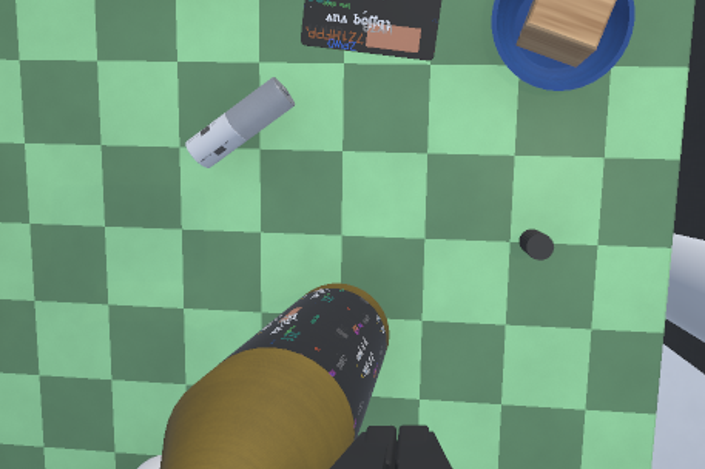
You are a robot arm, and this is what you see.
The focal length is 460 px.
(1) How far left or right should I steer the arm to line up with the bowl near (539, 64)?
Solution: right by 0.07m
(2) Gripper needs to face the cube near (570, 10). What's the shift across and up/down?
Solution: right by 0.08m and up by 0.15m
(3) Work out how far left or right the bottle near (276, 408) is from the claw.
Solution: left by 0.04m
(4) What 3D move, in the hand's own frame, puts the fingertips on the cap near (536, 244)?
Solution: right by 0.07m, up by 0.02m and forward by 0.16m
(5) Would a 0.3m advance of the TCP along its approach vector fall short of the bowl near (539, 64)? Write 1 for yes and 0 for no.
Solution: 0
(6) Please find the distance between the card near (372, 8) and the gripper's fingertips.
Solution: roughly 0.26m
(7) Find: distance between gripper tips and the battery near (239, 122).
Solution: roughly 0.23m
